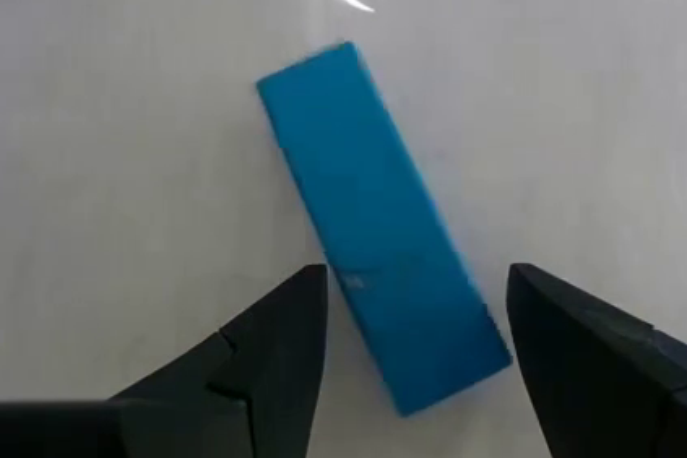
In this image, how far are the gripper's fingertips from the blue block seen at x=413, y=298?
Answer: Something like 0.8 inches.
